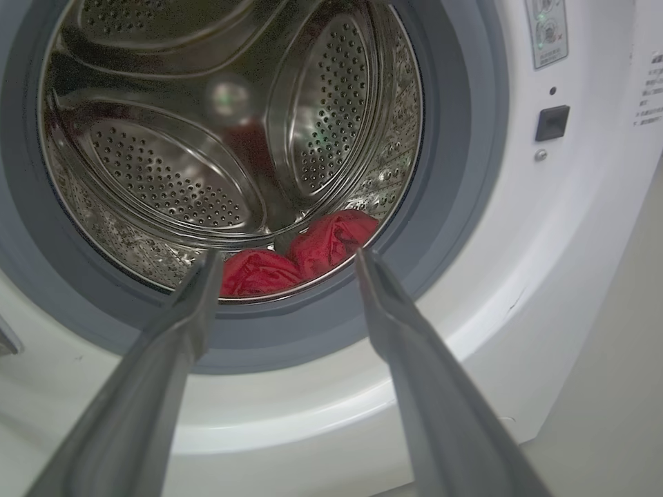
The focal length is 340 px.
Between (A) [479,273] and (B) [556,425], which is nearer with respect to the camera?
(A) [479,273]

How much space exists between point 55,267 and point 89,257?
0.192ft

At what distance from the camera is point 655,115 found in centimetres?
25.0

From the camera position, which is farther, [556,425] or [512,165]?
[556,425]

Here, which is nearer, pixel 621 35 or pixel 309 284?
pixel 621 35

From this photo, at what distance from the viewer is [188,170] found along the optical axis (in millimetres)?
562

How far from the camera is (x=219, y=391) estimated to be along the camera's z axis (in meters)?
0.30

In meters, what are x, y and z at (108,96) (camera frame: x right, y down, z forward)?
(-0.330, -0.225, 0.464)

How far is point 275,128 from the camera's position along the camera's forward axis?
0.56 meters

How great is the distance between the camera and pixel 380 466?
0.42m

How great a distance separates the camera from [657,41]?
0.713 ft

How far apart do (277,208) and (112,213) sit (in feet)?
0.94

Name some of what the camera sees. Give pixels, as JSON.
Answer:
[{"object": "grey ring", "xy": [456, 173]}]

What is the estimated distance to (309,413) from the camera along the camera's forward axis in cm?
34.5

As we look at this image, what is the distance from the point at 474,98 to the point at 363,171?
1.312 ft

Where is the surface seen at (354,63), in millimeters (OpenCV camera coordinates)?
(38, -309, 567)

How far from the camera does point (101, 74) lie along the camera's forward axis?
0.45 metres

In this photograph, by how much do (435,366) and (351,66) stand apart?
1.956 feet
